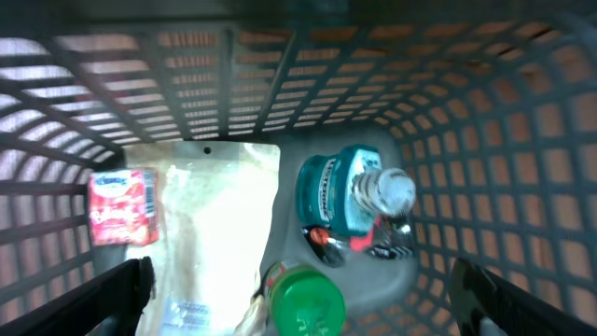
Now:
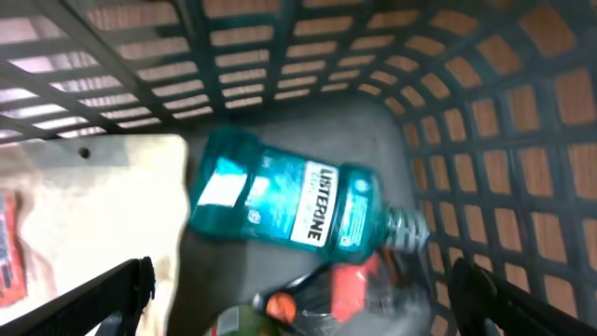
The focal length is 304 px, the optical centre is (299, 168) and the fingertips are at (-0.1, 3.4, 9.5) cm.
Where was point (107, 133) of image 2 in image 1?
[219, 137]
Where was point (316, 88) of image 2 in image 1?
[349, 118]
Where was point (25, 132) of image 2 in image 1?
[182, 133]
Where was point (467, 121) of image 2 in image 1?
[442, 144]
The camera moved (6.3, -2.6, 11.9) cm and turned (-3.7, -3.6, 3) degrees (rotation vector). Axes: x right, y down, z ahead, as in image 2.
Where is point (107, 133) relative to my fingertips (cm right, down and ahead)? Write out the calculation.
In image 1: (219, 137)
Lens distortion: small
Without the rotation = (219, 137) rotated by (3.7, 3.6, -3) degrees = (237, 121)
Shift in x = 237 - 107 = 130 px
Pixels from centre = 237 - 299 = -62 px
Depth = (focal length × move right - pixels from centre × move ahead) / shift = (304 × 6.3 - (-62) × 11.9) / 130 = (1915.2 - (-737.8)) / 130 = 2653 / 130 = 20.4 cm
Right of the camera ≈ -13.0 cm
Down from the camera ≈ -2.5 cm
From the fingertips = (right, down, depth) - fingertips = (-13.0, -2.5, 20.4) - (-0.1, 3.4, 9.5) = (-12.9, -5.9, 10.9) cm
Is that point where the fingertips would close? no
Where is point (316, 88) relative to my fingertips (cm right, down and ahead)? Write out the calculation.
In image 1: (349, 118)
Lens distortion: small
Without the rotation = (349, 118) rotated by (3.7, 3.6, -3) degrees = (366, 94)
Shift in x = 366 - 316 = 50 px
Pixels from centre = 366 - 299 = 67 px
Depth = (focal length × move right - pixels from centre × move ahead) / shift = (304 × 6.3 - 67 × 11.9) / 50 = (1915.2 - 797.3) / 50 = 1117.9 / 50 = 22.4 cm
Right of the camera = (x - centre x) × depth / focal length = (316 - 299) × 22.4 / 304 = 1.3 cm
Down from the camera = (y - centre y) × depth / focal length = (88 - 168) × 22.4 / 304 = -5.9 cm
From the fingertips = (right, down, depth) - fingertips = (1.3, -5.9, 22.4) - (-0.1, 3.4, 9.5) = (1.4, -9.3, 12.9) cm
Is that point where the fingertips would close? no
